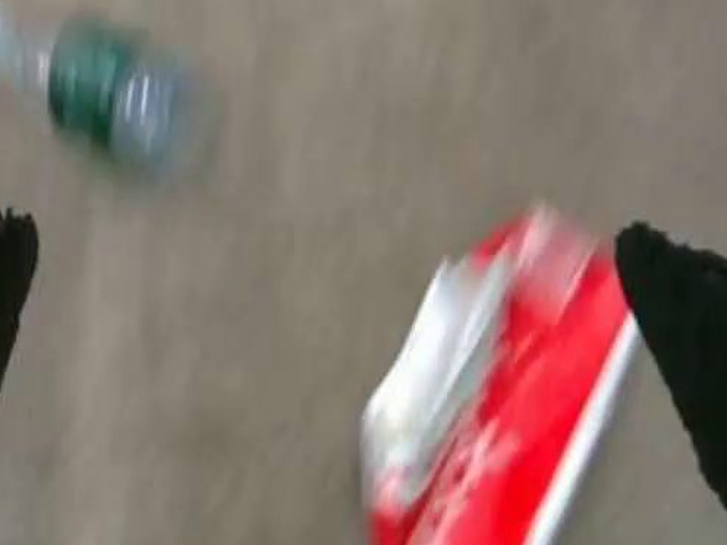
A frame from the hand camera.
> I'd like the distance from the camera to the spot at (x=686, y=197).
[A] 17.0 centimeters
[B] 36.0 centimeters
[B]
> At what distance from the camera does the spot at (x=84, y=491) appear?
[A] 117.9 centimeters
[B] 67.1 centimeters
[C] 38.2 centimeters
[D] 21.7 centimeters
[C]
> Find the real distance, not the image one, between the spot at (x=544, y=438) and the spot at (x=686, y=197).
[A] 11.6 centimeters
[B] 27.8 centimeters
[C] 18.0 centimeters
[A]
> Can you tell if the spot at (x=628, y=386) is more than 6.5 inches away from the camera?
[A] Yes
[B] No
[A]
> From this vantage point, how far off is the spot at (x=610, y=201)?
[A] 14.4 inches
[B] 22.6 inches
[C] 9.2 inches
[A]
